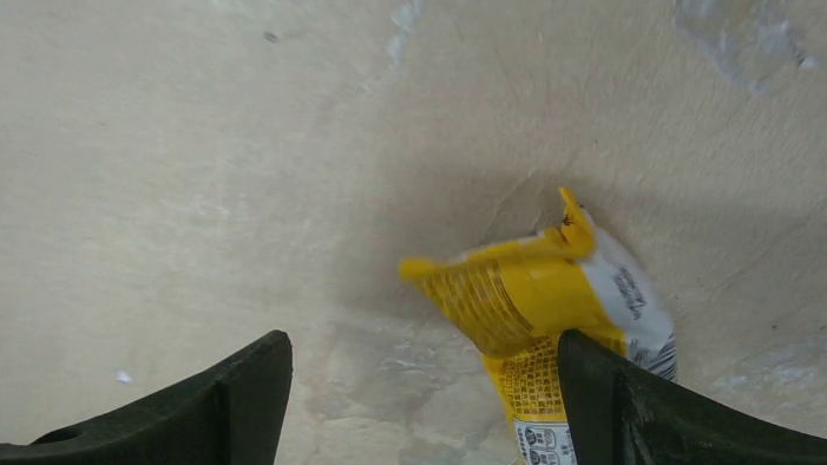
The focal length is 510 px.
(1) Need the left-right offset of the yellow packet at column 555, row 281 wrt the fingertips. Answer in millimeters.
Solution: Right: 33 millimeters.
